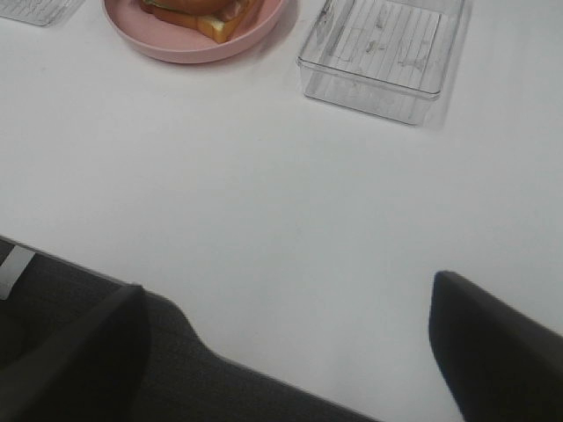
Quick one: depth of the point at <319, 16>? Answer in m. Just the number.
0.432
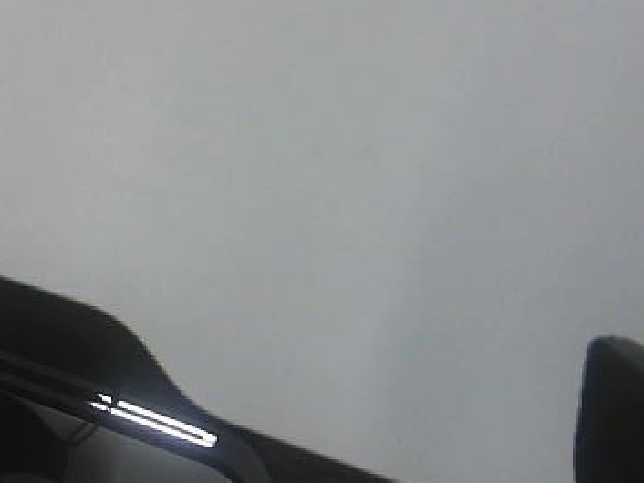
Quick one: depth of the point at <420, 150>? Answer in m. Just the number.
0.341
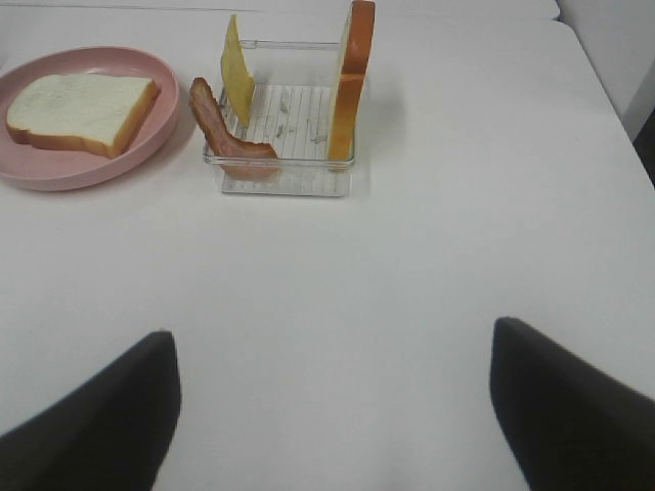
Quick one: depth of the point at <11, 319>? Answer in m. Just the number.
0.393
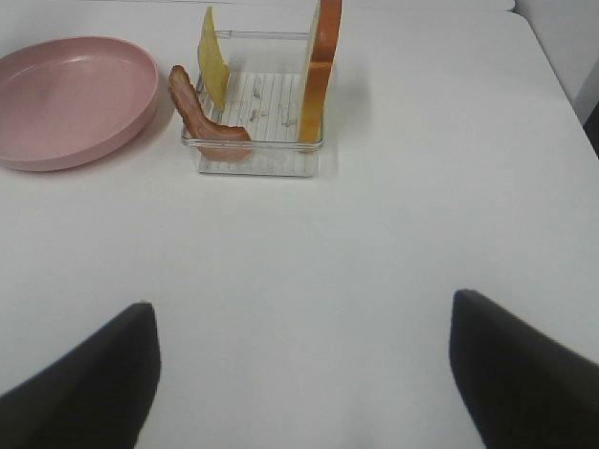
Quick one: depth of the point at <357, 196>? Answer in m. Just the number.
0.458
